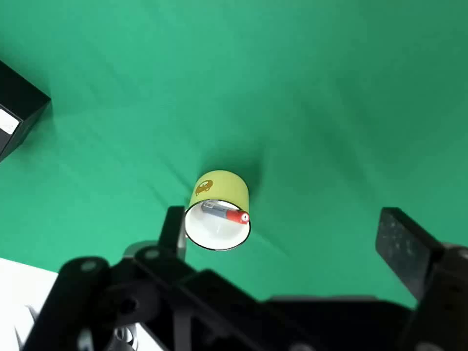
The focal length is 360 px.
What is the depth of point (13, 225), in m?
0.664
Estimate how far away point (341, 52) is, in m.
0.435
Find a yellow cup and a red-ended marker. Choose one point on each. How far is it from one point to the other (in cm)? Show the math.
Yellow cup: at (213, 232), depth ≈ 51.8 cm
Red-ended marker: at (213, 208), depth ≈ 51.3 cm
Gap across the image ≈ 3.4 cm
Depth gap = 51.8 - 51.3 = 0.5 cm
Total distance = √(gap across the image² + depth gap²) = √(3.4² + 0.5²) = 3.4 cm
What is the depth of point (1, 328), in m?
0.883
